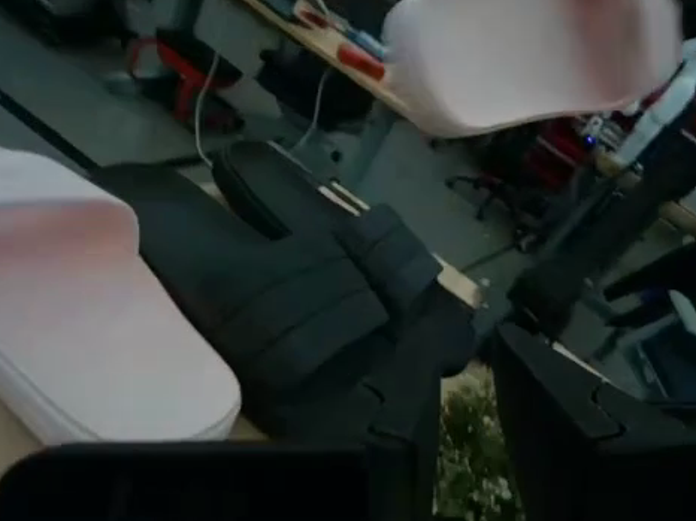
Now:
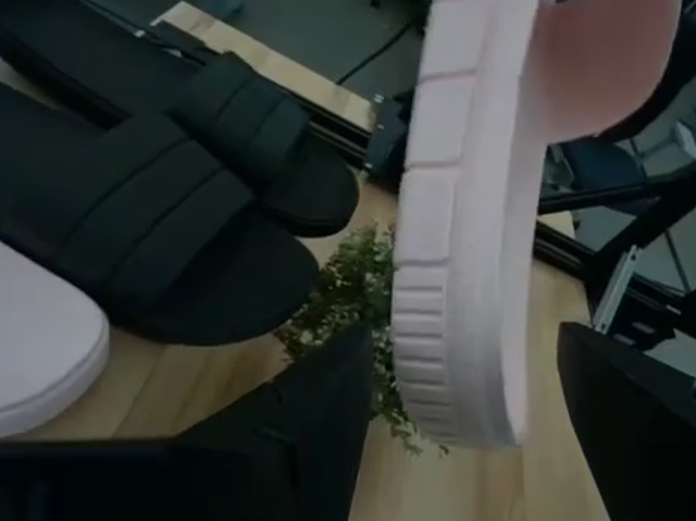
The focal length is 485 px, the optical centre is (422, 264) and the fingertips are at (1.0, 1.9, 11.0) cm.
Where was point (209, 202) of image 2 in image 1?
[354, 312]
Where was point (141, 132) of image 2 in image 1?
[311, 241]
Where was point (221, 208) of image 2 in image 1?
[363, 320]
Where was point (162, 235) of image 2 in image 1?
[309, 329]
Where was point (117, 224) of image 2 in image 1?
[275, 311]
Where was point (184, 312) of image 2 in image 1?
[306, 411]
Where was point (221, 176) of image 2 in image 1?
[367, 294]
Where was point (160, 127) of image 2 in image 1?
[327, 242]
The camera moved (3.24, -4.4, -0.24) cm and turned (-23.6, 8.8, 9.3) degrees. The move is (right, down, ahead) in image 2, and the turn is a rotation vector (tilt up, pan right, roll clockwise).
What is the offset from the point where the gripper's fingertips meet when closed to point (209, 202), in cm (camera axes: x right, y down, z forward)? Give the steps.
Match in image 1: (354, 312)
Lens distortion: small
With the camera's turn undone = (354, 312) rotated by (23.6, -8.8, -9.3) degrees = (263, 124)
Shift in y = 124 - 202 = -78 px
Pixels from centre = 124 - 264 = -140 px
Depth = (focal length * move down - pixels from centre * move ahead) / shift = (485 * (-4.4) - (-140) * (-0.24)) / (-78) = (-2134 - 33.6) / (-78) = -2167.6 / (-78) = 27.8 cm
Right of the camera = (x - centre x) * depth / focal length = (209 - 422) * 27.8 / 485 = -12.2 cm
Down from the camera = (y - centre y) * depth / focal length = (202 - 264) * 27.8 / 485 = -3.6 cm
From the fingertips = (right, down, depth) - fingertips = (-12.2, -3.6, 27.8) - (1.0, 1.9, 11.0) = (-13.2, -5.5, 16.8) cm
Between the fingers? no
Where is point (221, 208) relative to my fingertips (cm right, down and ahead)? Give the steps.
Match in image 1: (363, 320)
Lens distortion: small
With the camera's turn undone = (363, 320) rotated by (23.6, -8.8, -9.3) degrees = (275, 131)
Shift in y = 131 - 208 = -77 px
Pixels from centre = 131 - 264 = -133 px
Depth = (focal length * move down - pixels from centre * move ahead) / shift = (485 * (-4.4) - (-133) * (-0.24)) / (-77) = (-2134 - 31.92) / (-77) = -2165.92 / (-77) = 28.1 cm
Right of the camera = (x - centre x) * depth / focal length = (221 - 422) * 28.1 / 485 = -11.6 cm
Down from the camera = (y - centre y) * depth / focal length = (208 - 264) * 28.1 / 485 = -3.2 cm
From the fingertips = (right, down, depth) - fingertips = (-11.6, -3.2, 28.1) - (1.0, 1.9, 11.0) = (-12.6, -5.1, 17.1) cm
Between the fingers? no
